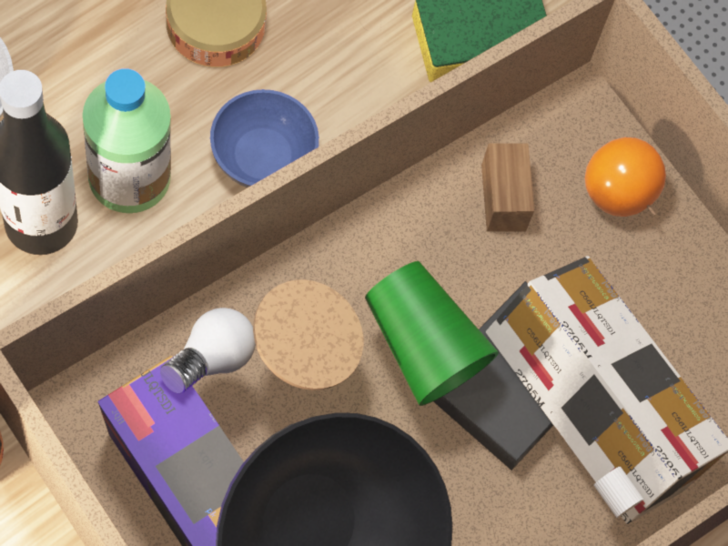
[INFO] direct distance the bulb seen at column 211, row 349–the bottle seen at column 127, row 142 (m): 0.2
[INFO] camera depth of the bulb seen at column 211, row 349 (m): 1.5
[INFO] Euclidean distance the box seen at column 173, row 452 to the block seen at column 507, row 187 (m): 0.4
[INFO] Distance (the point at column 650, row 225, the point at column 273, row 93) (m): 0.3
